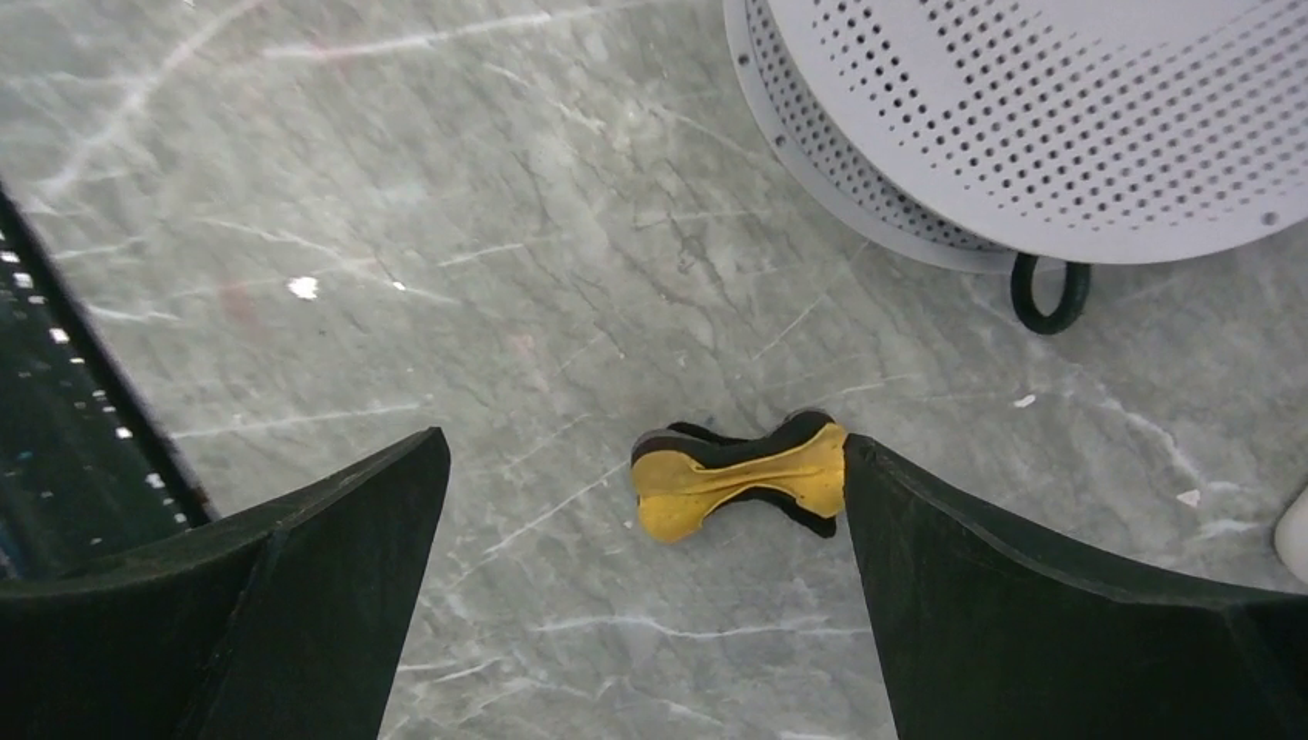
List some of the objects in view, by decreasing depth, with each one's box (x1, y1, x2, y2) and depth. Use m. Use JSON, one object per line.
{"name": "black tray", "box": [0, 191, 216, 578], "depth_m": 0.243}
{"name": "white object", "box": [287, 276, 318, 301], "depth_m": 0.238}
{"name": "white perforated basket", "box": [725, 0, 1013, 271], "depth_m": 0.231}
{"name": "yellow and black clip", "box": [631, 410, 848, 543], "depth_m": 0.220}
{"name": "white object", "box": [760, 0, 1308, 264], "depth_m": 0.170}

